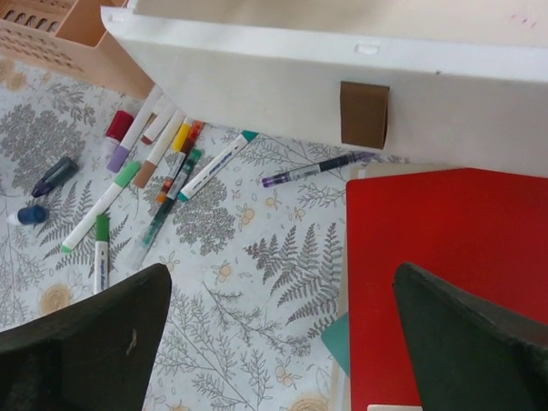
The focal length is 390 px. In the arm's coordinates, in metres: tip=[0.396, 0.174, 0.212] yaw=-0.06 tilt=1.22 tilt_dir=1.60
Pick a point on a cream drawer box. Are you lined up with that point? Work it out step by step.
Cream drawer box: pixel (524, 79)
Where the gripper would land, going straight down: (340, 320)
Gap right in the picture ≈ 0.090 m
Gap up in the picture ≈ 0.057 m
Picture right, in the arm's axes = (cos(yaw), sin(yaw)) = (cos(-0.06), sin(-0.06)) = (0.998, -0.060)
Picture up, in the arm's axes = (-sin(yaw), cos(yaw)) = (0.060, 0.998)
Move = gap right * picture right + gap up * picture up = 0.090 * (0.998, -0.060) + 0.057 * (0.060, 0.998) = (0.093, 0.051) m
Goal = tip + move = (0.396, 0.174) + (0.093, 0.051) = (0.489, 0.225) m
Length of the move = sqrt(0.093^2 + 0.051^2) = 0.106 m
Lined up (within 0.02 m)? 0.106 >= 0.02, so no
